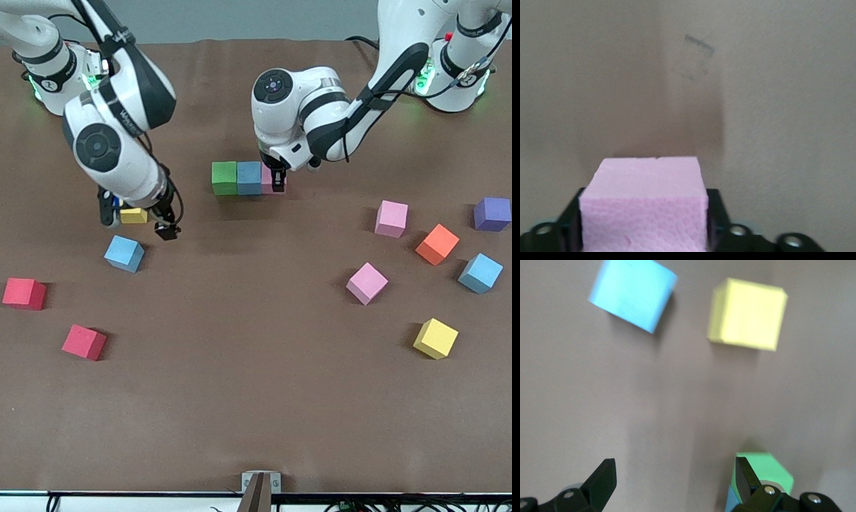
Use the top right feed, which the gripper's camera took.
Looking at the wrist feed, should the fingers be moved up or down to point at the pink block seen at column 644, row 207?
Up

